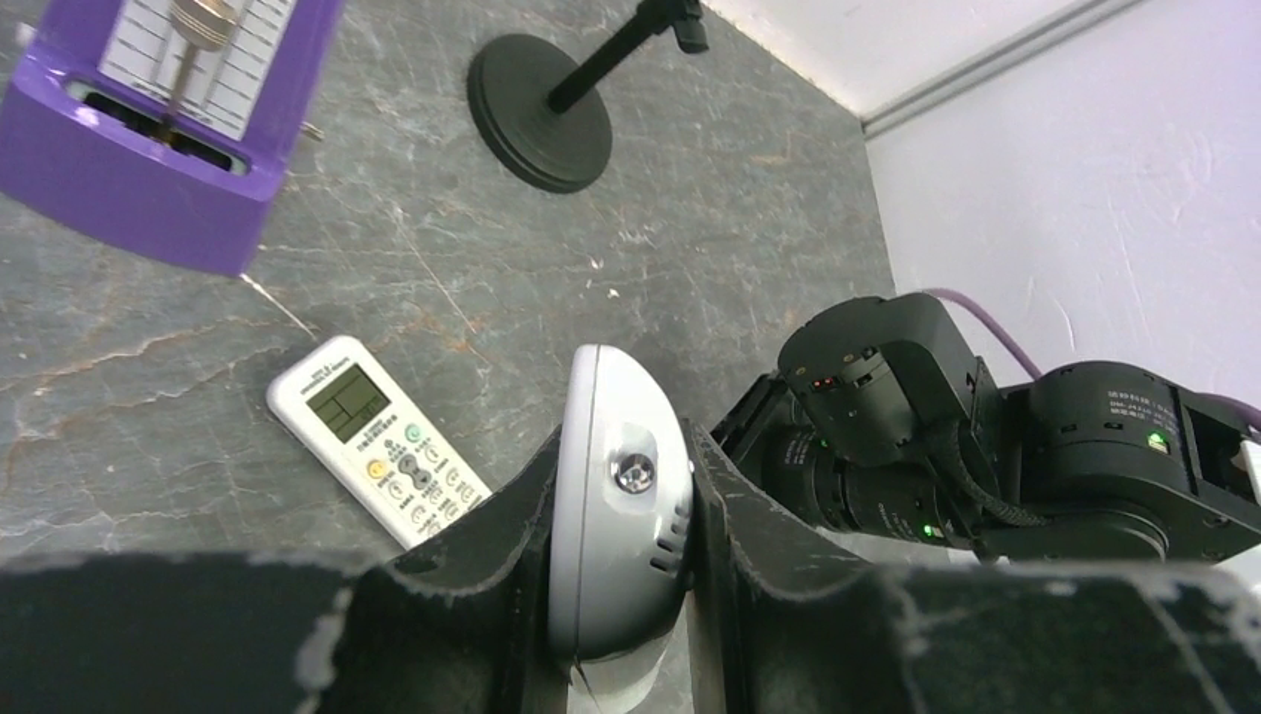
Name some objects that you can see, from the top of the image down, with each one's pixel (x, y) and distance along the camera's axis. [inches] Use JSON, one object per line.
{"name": "black round-base stand", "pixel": [512, 79], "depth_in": 16.7}
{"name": "purple plastic device", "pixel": [78, 165], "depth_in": 9.1}
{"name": "white remote control", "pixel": [338, 400], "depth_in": 11.5}

